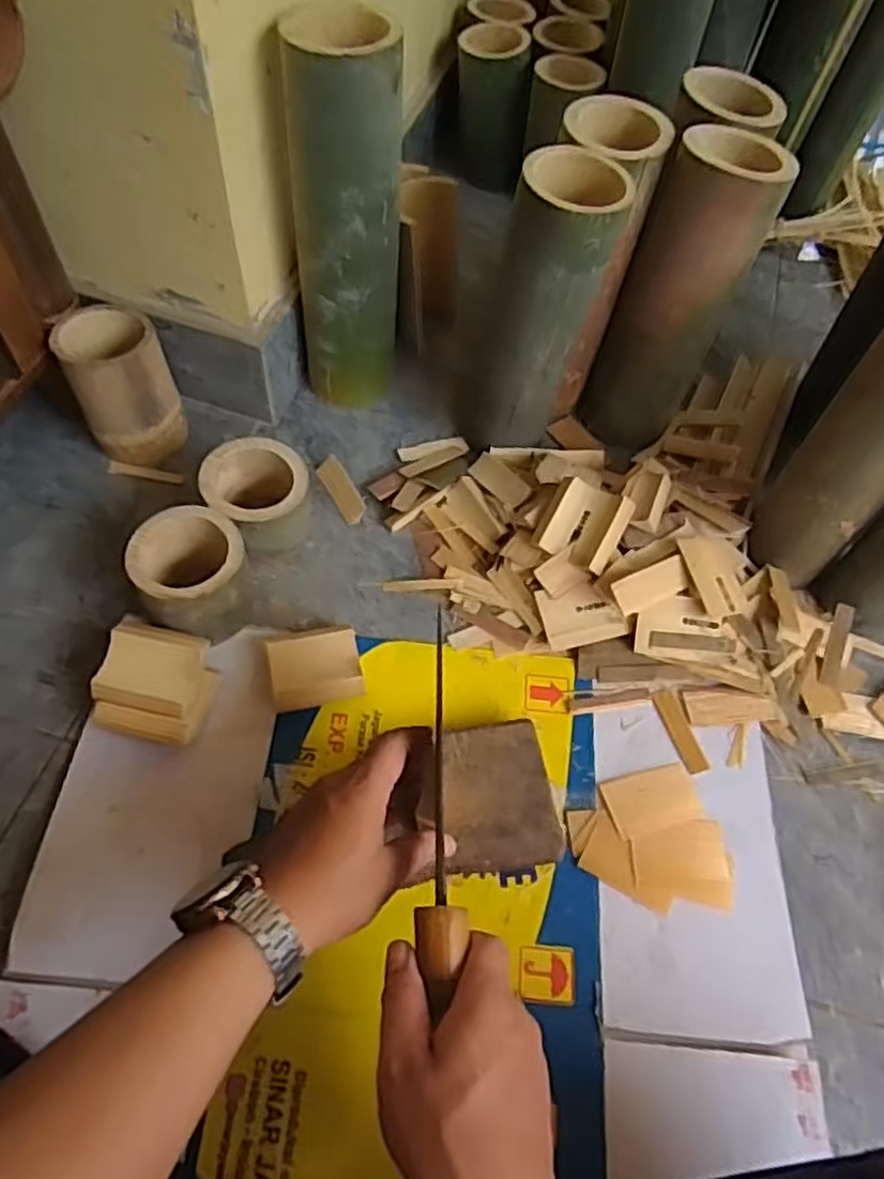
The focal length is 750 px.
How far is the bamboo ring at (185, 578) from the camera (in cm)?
62.2
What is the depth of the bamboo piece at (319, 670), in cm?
61.2
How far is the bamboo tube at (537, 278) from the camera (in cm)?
66.0
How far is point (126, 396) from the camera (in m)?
0.663
